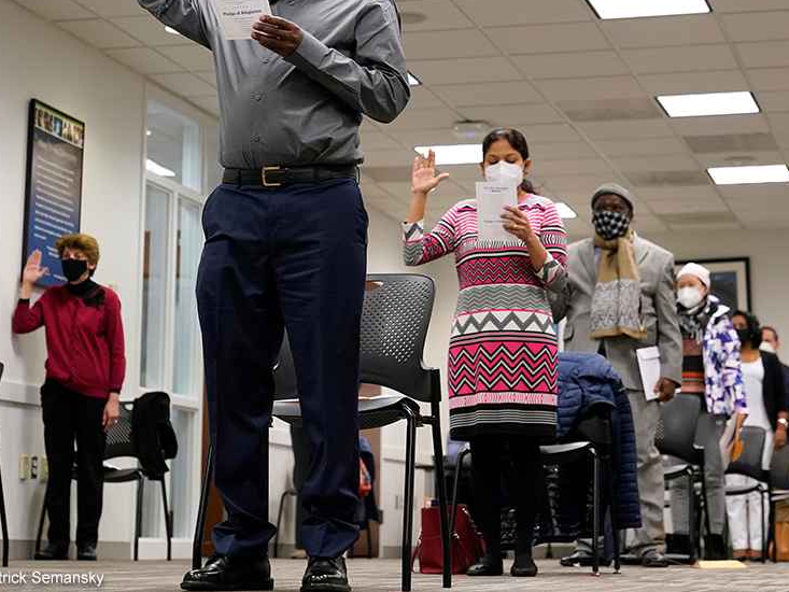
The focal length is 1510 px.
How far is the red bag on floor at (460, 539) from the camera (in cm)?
537.5
